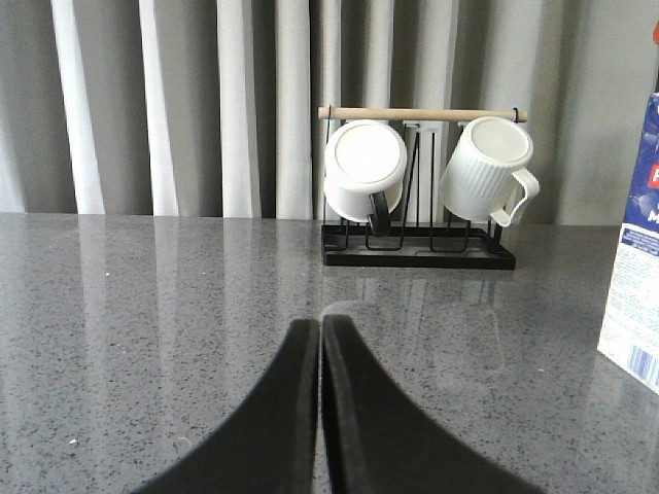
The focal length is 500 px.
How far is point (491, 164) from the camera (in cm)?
52.7
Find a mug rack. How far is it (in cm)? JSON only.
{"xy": [436, 244], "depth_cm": 66.5}
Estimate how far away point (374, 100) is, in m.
0.73
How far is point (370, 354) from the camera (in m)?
0.09
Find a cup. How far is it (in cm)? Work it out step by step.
Location: (486, 167)
Edges: (473, 220), (517, 125)
Span in the image = sqrt((517 - 473)**2 + (220 - 125)**2) = 105 px
Physical span ~ 11.6 cm
Distance from the camera = focal length * physical span / span in the image = 500 * 11.6 / 105 = 55.2 cm
